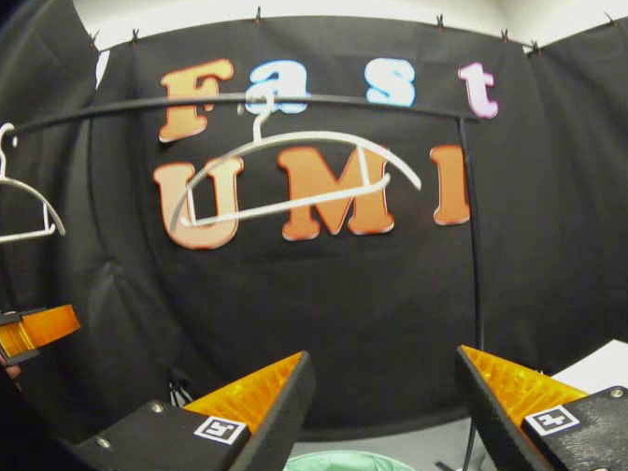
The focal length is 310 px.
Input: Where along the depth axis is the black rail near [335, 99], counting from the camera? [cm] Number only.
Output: 44.7
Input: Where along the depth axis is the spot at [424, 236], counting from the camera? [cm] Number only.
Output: 106.8
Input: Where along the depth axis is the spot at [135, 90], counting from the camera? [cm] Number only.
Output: 89.1
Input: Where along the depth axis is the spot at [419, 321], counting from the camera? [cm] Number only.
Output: 109.8
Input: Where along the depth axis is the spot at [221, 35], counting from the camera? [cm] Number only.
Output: 91.5
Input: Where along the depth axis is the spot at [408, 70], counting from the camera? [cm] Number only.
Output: 96.8
